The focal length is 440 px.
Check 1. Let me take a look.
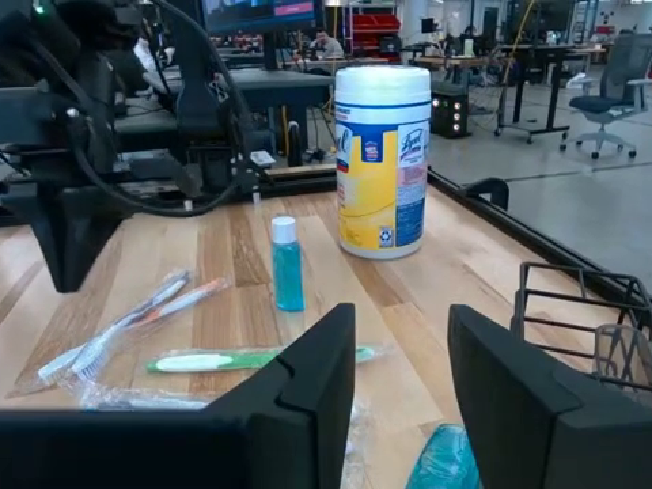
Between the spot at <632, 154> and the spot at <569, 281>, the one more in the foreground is the spot at <569, 281>.
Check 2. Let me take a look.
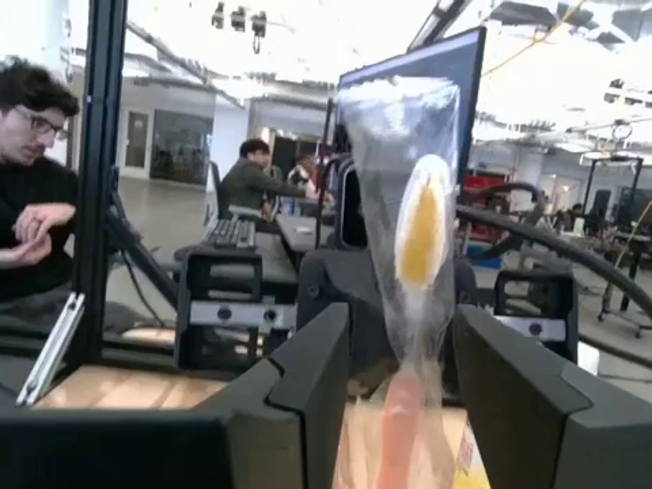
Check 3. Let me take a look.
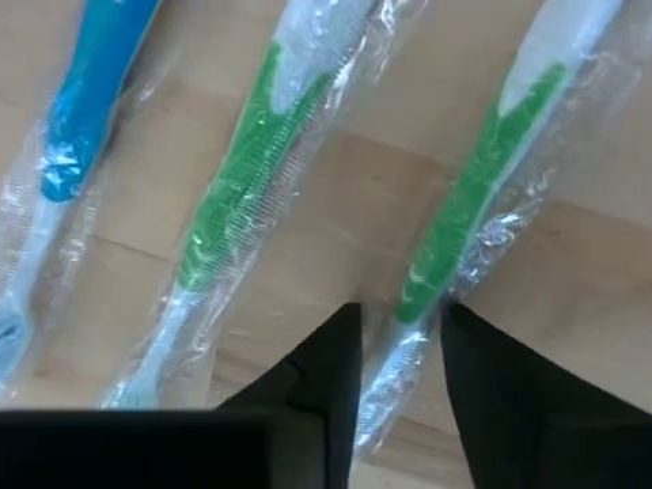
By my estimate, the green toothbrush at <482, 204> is 9.2 cm from the camera.
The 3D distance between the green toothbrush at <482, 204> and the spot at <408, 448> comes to 6.9 cm.
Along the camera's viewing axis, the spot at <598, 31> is 7.6 cm out.
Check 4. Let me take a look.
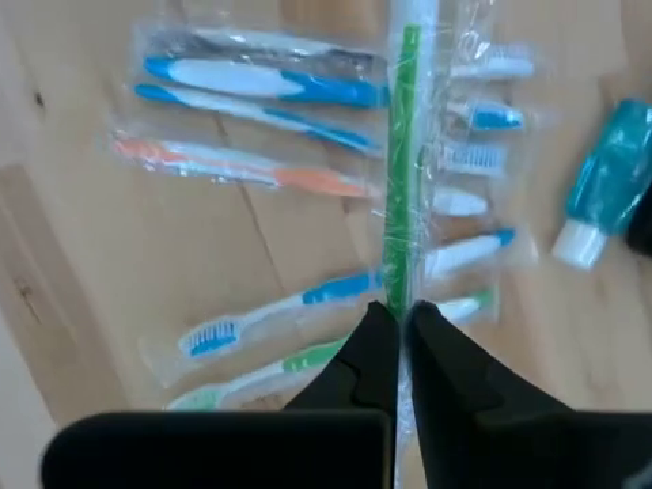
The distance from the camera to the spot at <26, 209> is 22.4 cm.
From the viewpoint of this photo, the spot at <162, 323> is 23.5 cm away.
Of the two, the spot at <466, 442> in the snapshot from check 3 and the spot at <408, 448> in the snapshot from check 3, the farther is the spot at <408, 448> in the snapshot from check 3.
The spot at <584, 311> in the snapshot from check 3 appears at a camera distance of 9.5 cm.
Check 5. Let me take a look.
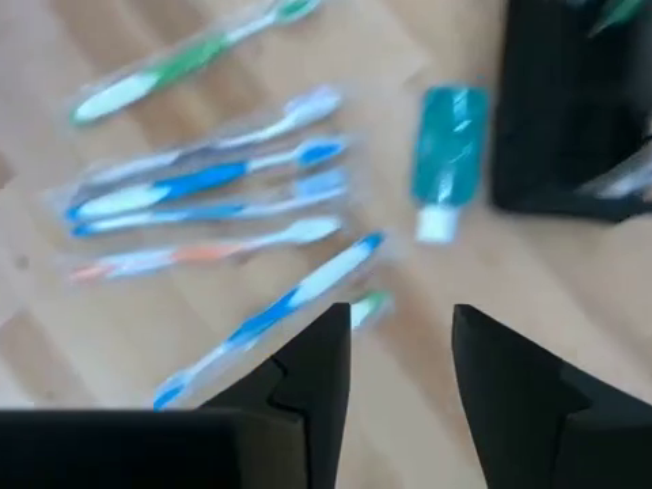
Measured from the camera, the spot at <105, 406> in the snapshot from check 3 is 13.2 cm away.
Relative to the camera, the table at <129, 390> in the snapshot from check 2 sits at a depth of 63.1 cm.
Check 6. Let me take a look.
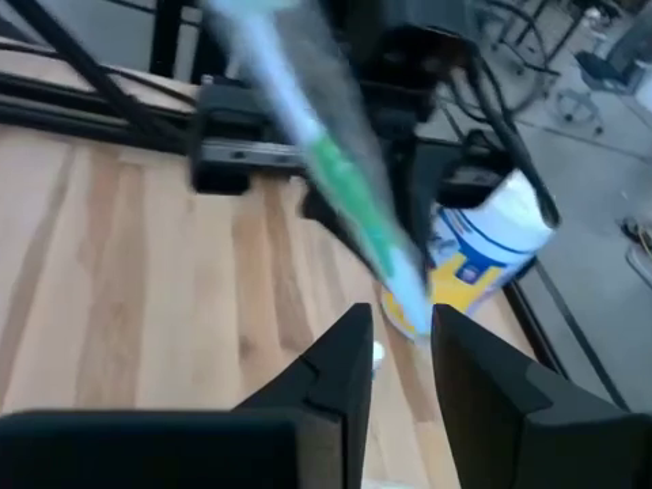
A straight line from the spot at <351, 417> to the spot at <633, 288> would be 306.2 cm long.
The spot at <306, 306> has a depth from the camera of 51.1 cm.
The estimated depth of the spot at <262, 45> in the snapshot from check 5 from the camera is 28.6 cm.
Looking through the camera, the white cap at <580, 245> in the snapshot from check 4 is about 22.2 cm away.
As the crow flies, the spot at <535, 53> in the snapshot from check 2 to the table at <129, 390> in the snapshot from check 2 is 477.1 cm.
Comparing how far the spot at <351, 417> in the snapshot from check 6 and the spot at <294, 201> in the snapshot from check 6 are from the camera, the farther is the spot at <294, 201> in the snapshot from check 6.
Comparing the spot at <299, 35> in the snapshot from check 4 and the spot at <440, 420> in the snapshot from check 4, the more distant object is the spot at <299, 35> in the snapshot from check 4.
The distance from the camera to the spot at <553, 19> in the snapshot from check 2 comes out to 347.7 cm.
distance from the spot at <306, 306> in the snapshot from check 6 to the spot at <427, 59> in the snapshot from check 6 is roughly 35.3 cm
